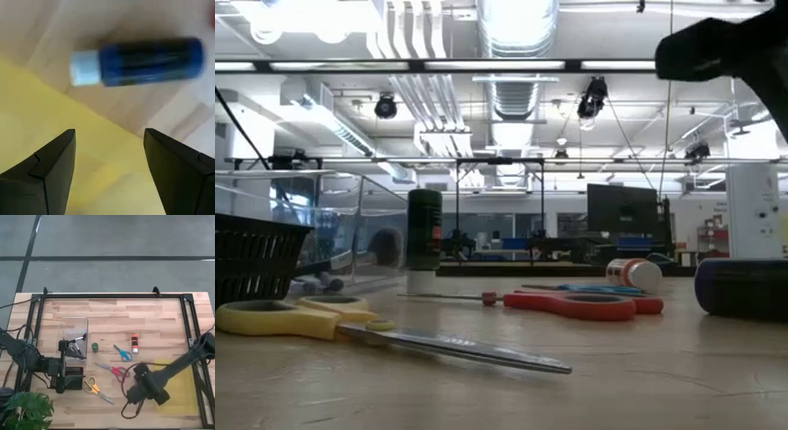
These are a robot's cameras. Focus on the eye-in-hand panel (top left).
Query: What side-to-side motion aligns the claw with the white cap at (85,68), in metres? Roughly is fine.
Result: 0.02 m left, more or less.
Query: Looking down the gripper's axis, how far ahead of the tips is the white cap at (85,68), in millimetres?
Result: 49 mm ahead.
